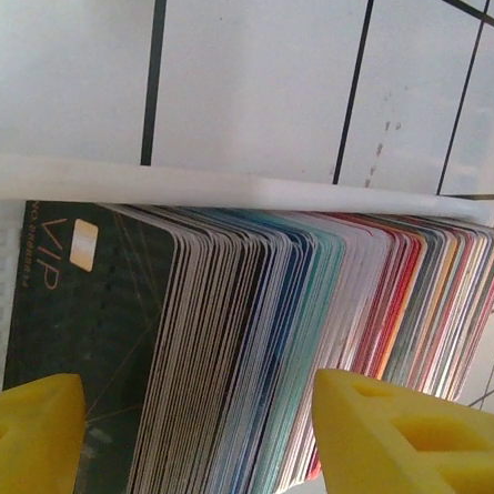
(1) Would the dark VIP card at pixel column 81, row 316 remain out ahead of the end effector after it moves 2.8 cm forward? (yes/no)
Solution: no
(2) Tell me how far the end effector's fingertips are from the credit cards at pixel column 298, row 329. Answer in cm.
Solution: 3.6 cm
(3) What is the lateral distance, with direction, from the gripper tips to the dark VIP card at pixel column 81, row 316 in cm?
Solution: left by 2.7 cm
